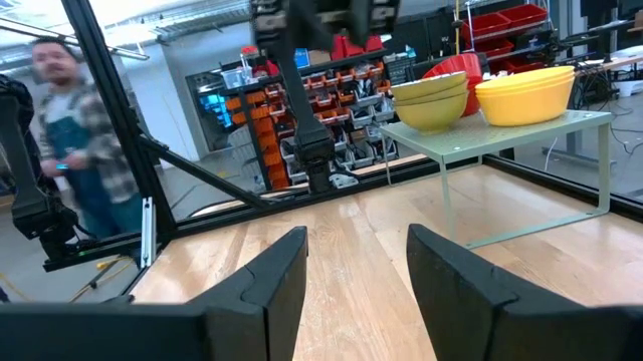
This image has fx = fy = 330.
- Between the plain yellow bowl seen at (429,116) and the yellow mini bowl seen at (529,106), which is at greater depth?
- the plain yellow bowl
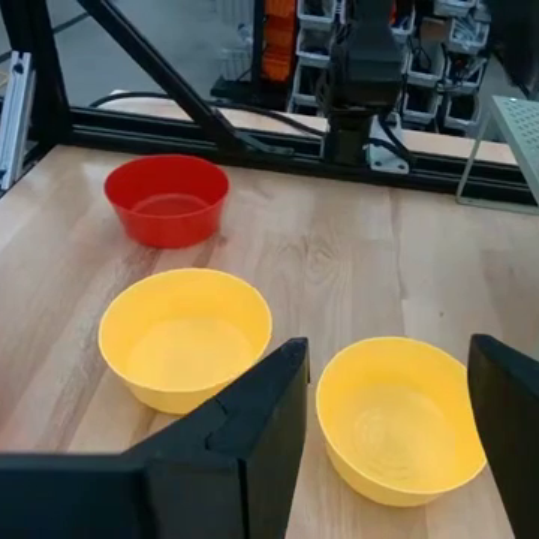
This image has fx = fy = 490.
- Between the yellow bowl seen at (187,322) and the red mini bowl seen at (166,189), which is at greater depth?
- the red mini bowl
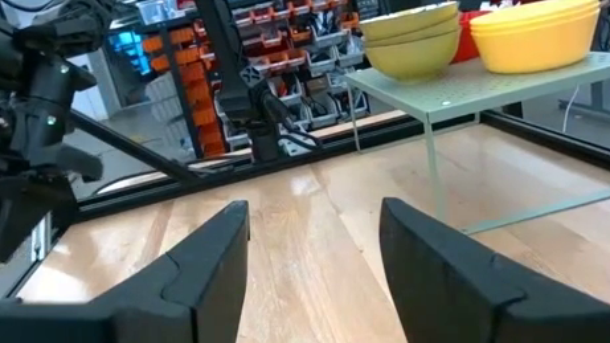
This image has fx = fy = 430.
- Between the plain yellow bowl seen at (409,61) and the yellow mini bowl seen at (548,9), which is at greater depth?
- the plain yellow bowl
